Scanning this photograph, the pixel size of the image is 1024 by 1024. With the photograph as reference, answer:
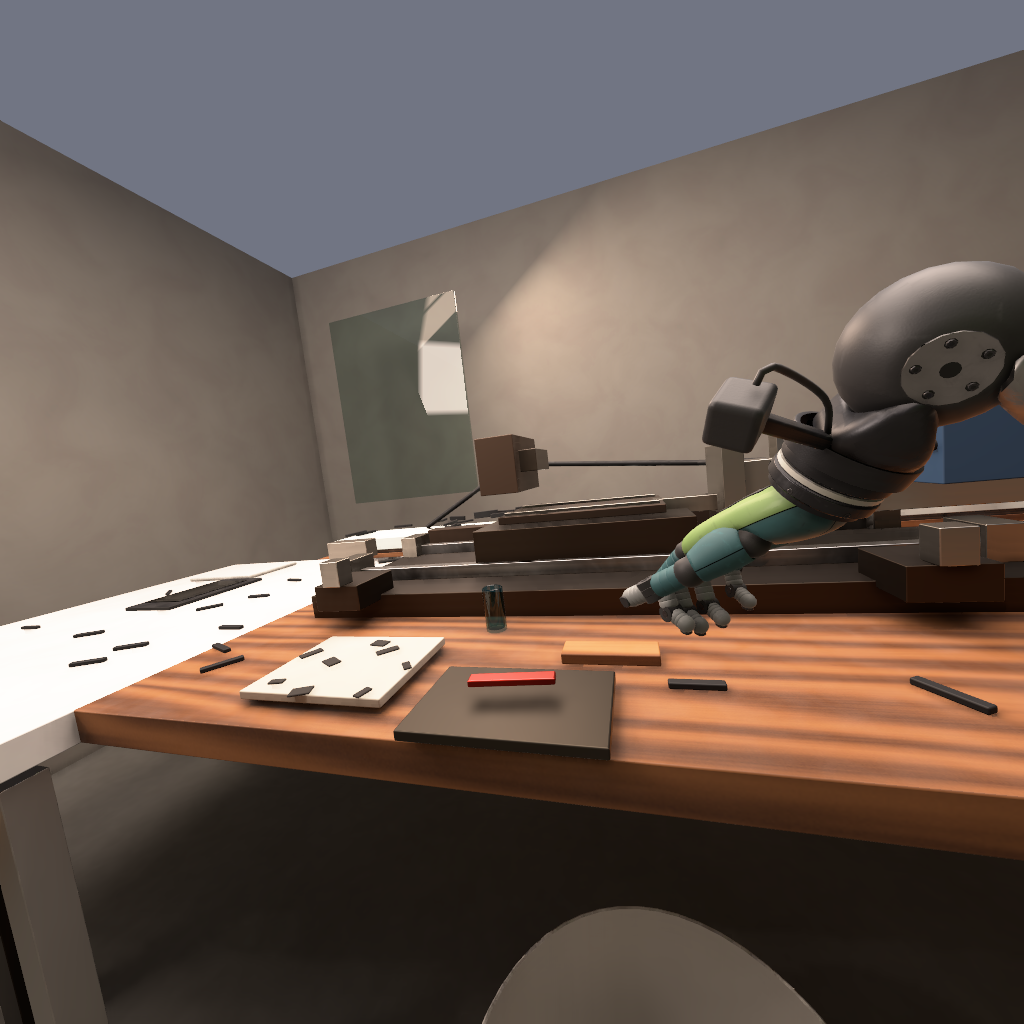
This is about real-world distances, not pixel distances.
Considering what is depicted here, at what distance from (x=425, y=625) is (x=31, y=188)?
2.745m

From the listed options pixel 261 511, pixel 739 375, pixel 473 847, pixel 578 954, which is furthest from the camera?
pixel 261 511

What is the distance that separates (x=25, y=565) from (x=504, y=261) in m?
2.921

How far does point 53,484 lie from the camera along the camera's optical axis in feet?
5.833

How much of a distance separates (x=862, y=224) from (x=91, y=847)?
4.239 m

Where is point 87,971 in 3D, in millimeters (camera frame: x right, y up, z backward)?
(-624, -676, -597)

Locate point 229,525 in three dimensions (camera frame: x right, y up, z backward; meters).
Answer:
(-1.762, -0.084, -2.532)

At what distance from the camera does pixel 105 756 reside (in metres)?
1.789

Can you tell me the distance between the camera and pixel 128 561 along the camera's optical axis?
2.016 meters

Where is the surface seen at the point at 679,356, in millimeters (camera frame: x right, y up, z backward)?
(1030, 956, -2496)

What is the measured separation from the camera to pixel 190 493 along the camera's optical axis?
7.628ft

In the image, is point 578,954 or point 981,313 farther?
point 578,954

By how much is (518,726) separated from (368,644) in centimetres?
35.0

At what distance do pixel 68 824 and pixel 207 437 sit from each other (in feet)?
6.150

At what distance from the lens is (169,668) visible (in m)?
0.707

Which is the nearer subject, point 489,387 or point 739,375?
point 739,375

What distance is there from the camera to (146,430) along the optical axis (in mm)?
2139

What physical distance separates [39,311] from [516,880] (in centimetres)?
286.6

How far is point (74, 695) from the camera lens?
640 millimetres

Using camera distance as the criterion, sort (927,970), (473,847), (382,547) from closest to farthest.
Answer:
(927,970), (473,847), (382,547)

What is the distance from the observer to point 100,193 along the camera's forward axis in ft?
6.664

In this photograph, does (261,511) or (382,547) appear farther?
(261,511)

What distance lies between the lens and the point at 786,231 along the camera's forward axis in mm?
2271
